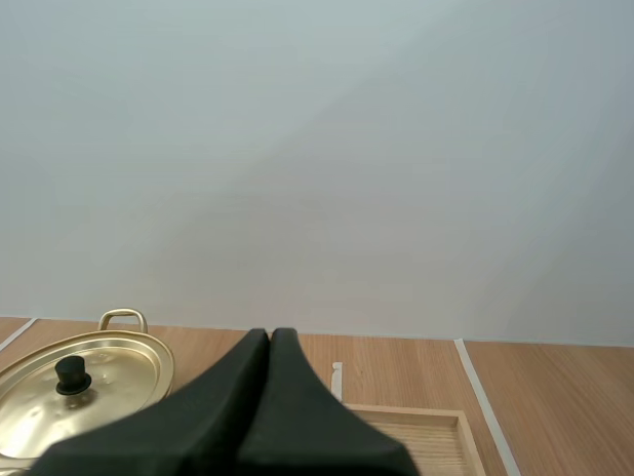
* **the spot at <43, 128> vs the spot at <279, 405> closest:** the spot at <279, 405>
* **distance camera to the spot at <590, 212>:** 45.7 cm
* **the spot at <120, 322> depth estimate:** 57.0 cm
